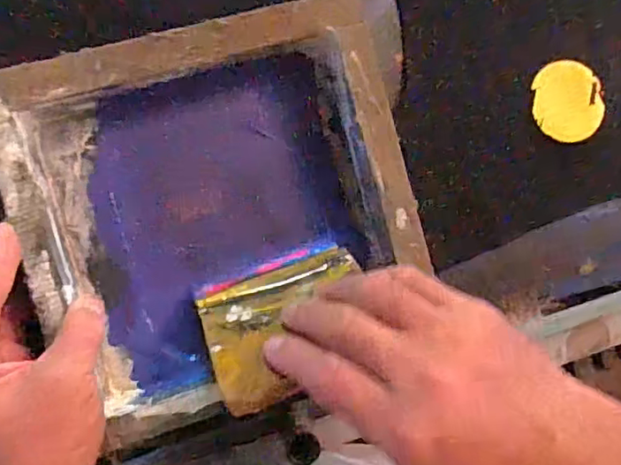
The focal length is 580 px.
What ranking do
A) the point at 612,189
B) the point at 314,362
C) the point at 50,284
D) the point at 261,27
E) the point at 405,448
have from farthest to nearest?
1. the point at 612,189
2. the point at 261,27
3. the point at 50,284
4. the point at 314,362
5. the point at 405,448

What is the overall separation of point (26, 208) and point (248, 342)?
0.492 ft

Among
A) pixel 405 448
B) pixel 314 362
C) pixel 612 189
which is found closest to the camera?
pixel 405 448

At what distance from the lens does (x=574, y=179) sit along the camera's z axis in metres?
0.463

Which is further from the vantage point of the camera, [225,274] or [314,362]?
[225,274]

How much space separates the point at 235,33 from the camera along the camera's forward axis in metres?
0.360

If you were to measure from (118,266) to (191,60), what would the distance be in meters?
0.143

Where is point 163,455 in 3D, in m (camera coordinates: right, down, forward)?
(-0.095, 0.144, 0.368)

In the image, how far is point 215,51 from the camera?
36.0 centimetres

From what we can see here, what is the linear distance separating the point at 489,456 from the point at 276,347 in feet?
0.380

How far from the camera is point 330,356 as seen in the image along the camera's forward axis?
0.935 ft

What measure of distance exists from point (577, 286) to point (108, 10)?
0.409m

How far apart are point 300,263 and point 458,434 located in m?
0.163

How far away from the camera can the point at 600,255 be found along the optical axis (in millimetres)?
471

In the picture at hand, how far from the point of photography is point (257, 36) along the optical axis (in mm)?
366

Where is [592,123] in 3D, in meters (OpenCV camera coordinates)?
(0.215, -0.083, 0.456)

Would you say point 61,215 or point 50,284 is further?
point 61,215

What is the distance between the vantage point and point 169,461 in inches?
14.54

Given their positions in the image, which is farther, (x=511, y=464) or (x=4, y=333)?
(x=4, y=333)

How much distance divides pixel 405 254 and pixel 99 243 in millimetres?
202

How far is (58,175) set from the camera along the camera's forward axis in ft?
1.222

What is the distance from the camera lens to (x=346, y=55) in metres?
0.366

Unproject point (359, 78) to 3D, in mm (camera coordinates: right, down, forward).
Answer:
(30, -97, 366)
